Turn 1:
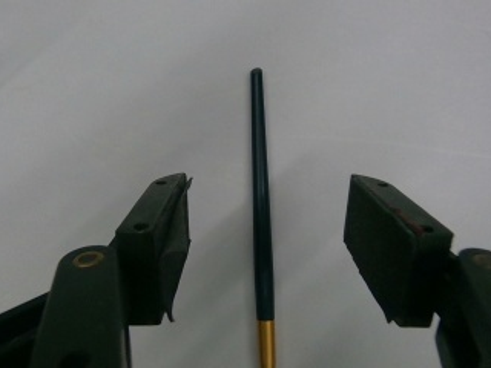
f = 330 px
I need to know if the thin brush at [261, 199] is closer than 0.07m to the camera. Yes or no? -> No
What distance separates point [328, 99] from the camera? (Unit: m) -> ~0.151m
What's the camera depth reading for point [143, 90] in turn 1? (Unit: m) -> ~0.153m
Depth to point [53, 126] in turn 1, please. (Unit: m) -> ~0.152m
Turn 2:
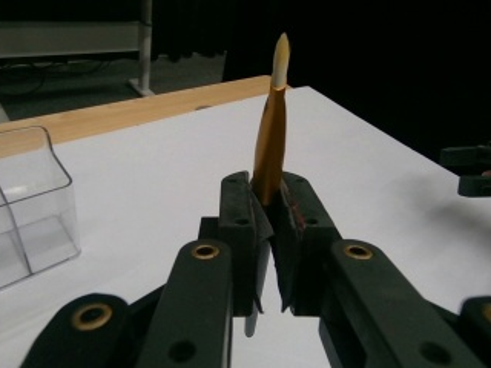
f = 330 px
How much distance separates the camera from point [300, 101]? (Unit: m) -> ~0.639m
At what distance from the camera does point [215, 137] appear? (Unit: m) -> ~0.487m
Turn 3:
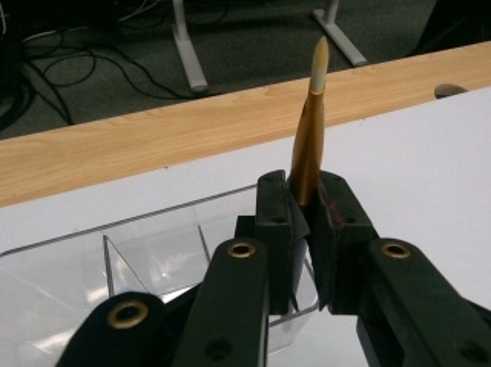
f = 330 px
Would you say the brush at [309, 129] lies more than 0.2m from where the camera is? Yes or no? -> No
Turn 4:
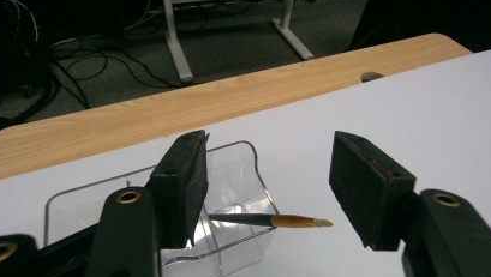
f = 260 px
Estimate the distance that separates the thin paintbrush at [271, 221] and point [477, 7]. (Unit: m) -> ~1.159m
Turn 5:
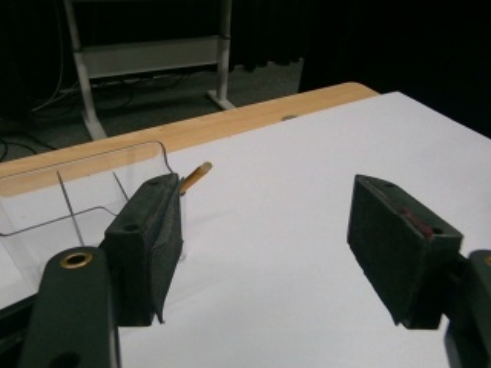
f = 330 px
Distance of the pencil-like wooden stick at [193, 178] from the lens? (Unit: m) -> ~0.246m
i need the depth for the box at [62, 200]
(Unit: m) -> ~0.267m
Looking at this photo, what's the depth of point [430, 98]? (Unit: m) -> ~1.045m
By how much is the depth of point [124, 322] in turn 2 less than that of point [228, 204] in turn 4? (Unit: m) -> 0.194m
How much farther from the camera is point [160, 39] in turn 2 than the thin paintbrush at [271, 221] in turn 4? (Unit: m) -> 2.063m
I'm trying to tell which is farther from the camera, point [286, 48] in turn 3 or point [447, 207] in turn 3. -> Point [286, 48] in turn 3
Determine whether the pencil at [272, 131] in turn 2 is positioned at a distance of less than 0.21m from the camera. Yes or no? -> Yes
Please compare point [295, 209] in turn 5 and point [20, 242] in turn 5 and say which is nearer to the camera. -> Point [20, 242] in turn 5
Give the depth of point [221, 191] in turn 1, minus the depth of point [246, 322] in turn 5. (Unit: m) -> -0.133m
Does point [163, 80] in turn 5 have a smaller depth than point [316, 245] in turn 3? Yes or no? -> No
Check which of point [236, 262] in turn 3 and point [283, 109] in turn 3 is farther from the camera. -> Point [283, 109] in turn 3
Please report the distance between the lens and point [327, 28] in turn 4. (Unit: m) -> ~1.857m
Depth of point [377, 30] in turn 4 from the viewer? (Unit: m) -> ~1.336m
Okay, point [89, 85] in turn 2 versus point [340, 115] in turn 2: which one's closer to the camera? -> Point [340, 115] in turn 2
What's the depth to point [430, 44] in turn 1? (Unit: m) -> ~0.153m
